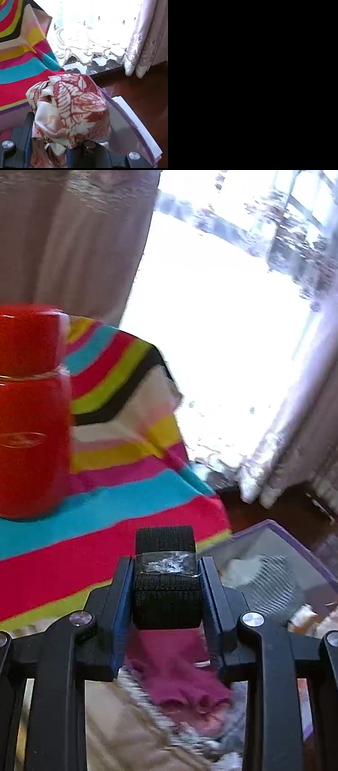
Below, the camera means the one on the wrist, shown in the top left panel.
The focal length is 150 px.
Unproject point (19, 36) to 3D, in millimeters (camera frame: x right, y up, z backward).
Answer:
(-230, 177, -491)

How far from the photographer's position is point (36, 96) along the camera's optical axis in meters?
0.099

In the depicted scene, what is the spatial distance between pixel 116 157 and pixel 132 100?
1216mm

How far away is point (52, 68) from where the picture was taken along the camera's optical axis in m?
0.395

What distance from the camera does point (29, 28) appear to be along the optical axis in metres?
0.409

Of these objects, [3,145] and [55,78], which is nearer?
[3,145]

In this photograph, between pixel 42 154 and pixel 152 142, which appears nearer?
pixel 42 154

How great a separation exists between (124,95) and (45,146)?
1.213 metres

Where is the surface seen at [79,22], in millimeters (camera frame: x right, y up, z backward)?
(-19, 402, -922)

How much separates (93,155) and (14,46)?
48.4 cm

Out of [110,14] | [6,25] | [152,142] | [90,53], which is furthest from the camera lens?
[90,53]

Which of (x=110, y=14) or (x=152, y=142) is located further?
(x=110, y=14)

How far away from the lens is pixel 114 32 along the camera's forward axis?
1137mm

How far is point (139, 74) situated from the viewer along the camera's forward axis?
1.241 m

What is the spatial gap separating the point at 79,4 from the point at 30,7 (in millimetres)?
516

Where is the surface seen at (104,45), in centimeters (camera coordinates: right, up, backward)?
(17.9, 31.4, -119.2)

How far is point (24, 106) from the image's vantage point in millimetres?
289

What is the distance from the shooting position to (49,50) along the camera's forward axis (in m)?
0.428

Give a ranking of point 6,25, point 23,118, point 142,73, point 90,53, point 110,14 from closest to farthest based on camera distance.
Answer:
point 23,118 < point 6,25 < point 110,14 < point 90,53 < point 142,73

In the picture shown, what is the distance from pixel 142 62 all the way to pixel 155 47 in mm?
169

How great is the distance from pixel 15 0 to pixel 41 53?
0.289 metres

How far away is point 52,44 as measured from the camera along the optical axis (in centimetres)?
94.5

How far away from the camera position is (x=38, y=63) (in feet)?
1.277
